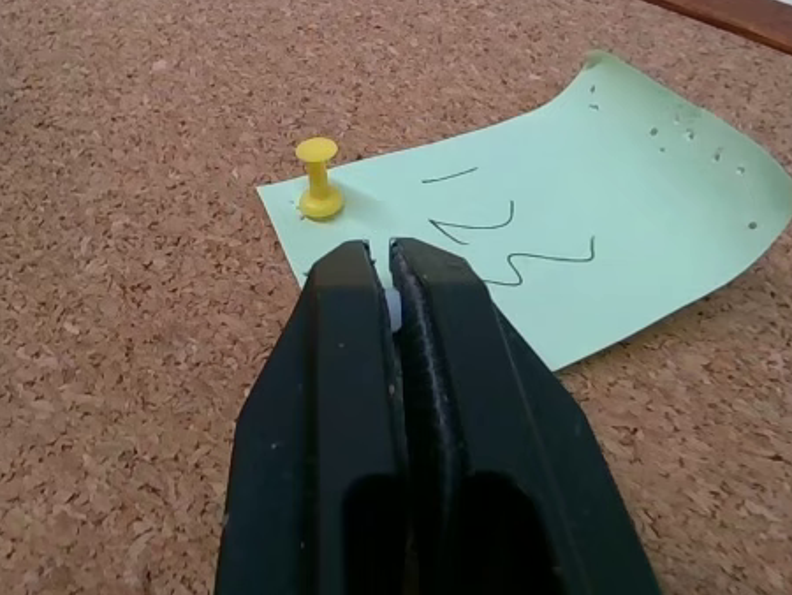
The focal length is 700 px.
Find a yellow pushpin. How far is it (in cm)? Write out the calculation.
Location: (321, 178)
Opposite edges: (319, 137), (321, 220)
Apparent size = √((321 − 319)² + (220 − 137)²) = 83 px
Physical size ≈ 1.4 cm
Distance from the camera = focal length × physical size / apparent size = 700 × 1.4 / 83 = 11.8 cm
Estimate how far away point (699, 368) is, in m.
0.099
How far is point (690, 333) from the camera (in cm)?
10.3
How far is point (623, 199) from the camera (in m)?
0.117
